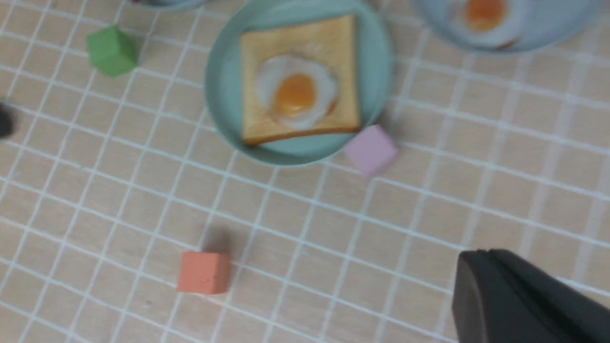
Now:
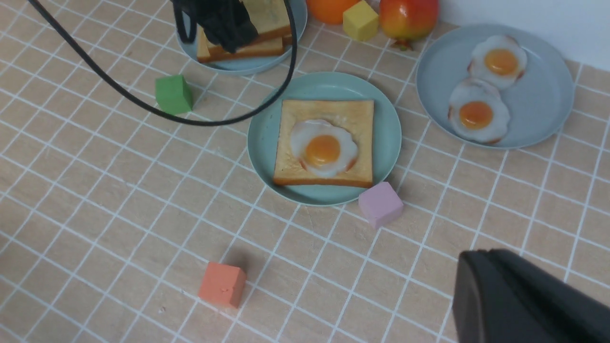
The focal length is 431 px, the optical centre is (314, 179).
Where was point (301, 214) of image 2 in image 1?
[282, 175]
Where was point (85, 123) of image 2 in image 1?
[24, 103]
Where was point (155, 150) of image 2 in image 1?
[106, 124]
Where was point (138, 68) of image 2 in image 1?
[68, 23]
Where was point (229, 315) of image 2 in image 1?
[219, 301]
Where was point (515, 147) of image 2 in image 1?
[536, 49]
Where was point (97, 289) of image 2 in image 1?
[76, 291]
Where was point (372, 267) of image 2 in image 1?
[369, 225]
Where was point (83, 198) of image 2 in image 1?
[41, 193]
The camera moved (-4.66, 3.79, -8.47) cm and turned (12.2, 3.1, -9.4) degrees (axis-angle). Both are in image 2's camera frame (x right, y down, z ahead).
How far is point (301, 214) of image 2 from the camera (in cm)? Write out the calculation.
Same point in image 1: (282, 175)
Lens distortion: small
With the camera's turn undone = (282, 175) rotated by (-12.2, -3.1, 9.4) degrees = (251, 261)
Disparity in x = 251 - 301 = -50 px
Pixels from centre = 251 - 314 = -63 px
Depth = (focal length × move right - pixels from centre × move ahead) / disparity = (431 × (-4.66) - (-63) × (-8.47)) / (-50) = (-2008.46 - 533.61) / (-50) = -2542.07 / (-50) = 50.8 cm
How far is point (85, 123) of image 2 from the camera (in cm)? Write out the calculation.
Same point in image 1: (24, 103)
Lens distortion: small
With the camera's turn undone = (24, 103) rotated by (-12.2, -3.1, 9.4) degrees = (6, 145)
Disparity in x = 6 - 85 = -79 px
Pixels from centre = 6 - 314 = -308 px
Depth = (focal length × move right - pixels from centre × move ahead) / disparity = (431 × (-4.66) - (-308) × (-8.47)) / (-79) = (-2008.46 - 2608.76) / (-79) = -4617.22 / (-79) = 58.4 cm
